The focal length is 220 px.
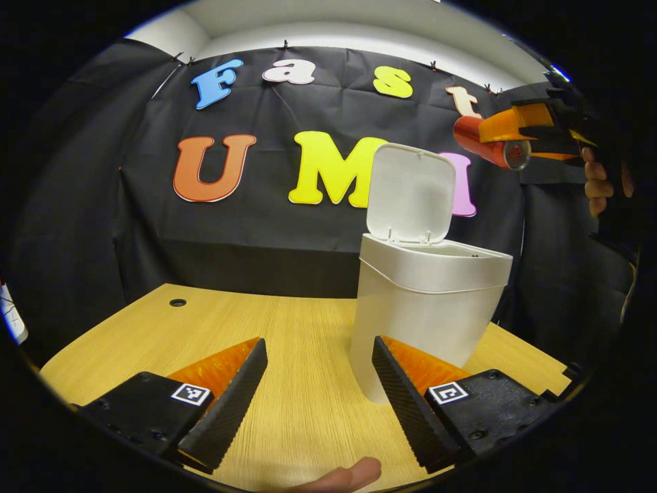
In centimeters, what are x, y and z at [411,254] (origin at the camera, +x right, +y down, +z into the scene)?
(8.4, 0.9, 20.9)

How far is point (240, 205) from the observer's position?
2.101 feet

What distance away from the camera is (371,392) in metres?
0.262

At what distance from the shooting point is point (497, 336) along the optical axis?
1.426 feet

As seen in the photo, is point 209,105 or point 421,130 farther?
point 421,130

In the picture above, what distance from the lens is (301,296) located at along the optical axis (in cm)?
69.2

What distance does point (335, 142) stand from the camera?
688 mm

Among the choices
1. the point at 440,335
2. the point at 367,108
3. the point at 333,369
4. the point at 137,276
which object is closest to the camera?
the point at 440,335

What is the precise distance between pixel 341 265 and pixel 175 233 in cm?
57.3

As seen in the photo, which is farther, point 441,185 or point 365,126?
point 365,126

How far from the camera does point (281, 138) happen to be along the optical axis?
0.655m

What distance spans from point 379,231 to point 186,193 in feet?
2.050

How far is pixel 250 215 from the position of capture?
649 millimetres

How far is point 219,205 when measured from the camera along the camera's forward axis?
62.5 cm

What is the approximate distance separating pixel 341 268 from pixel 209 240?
0.440m

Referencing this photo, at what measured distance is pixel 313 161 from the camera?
2.224 feet

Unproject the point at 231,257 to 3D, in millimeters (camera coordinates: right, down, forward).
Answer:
(-305, 39, 642)

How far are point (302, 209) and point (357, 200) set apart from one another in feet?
0.614

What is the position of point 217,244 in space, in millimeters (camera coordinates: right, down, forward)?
(-350, -10, 631)

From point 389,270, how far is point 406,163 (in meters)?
0.238

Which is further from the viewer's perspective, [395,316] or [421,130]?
[421,130]

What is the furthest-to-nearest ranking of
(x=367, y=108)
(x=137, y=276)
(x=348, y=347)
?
1. (x=367, y=108)
2. (x=137, y=276)
3. (x=348, y=347)

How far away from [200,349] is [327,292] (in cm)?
45.2
